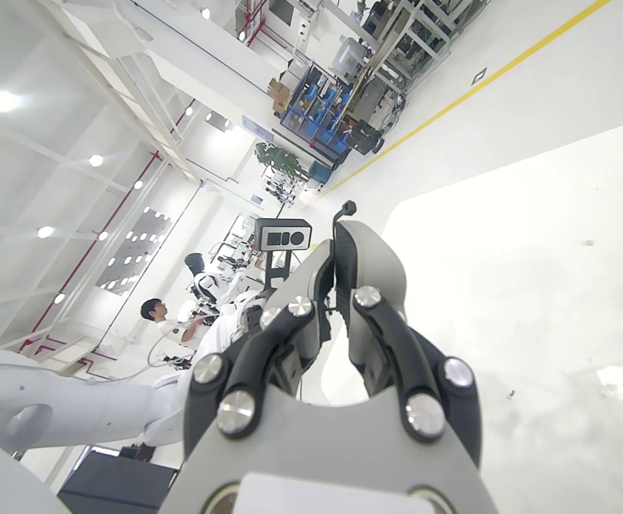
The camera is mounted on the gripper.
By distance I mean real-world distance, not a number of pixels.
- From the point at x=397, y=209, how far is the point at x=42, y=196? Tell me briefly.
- About 6.56 metres.
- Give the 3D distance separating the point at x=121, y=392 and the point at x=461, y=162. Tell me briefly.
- Close to 2.00 metres.
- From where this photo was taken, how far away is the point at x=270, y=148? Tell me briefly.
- The depth is 5.21 metres.
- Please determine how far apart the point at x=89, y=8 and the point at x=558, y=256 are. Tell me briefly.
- roughly 5.29 metres
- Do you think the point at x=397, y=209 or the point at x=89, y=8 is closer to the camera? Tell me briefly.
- The point at x=397, y=209.
